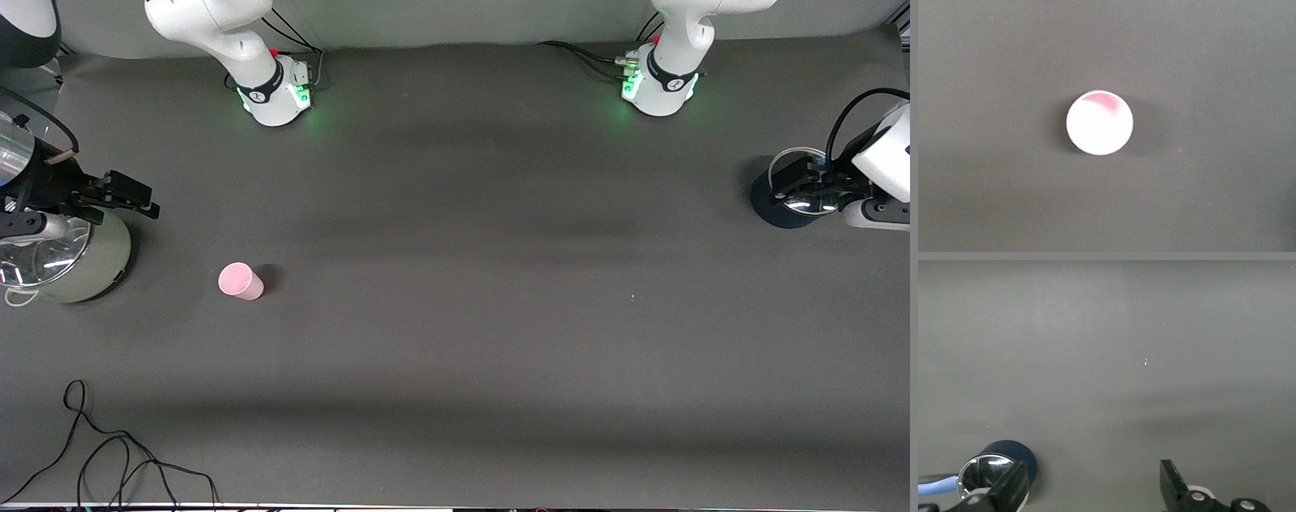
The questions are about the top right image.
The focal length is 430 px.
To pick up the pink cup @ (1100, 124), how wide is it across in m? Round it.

My estimate is 0.08 m.

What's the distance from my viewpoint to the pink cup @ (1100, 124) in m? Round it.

It's 0.51 m away.

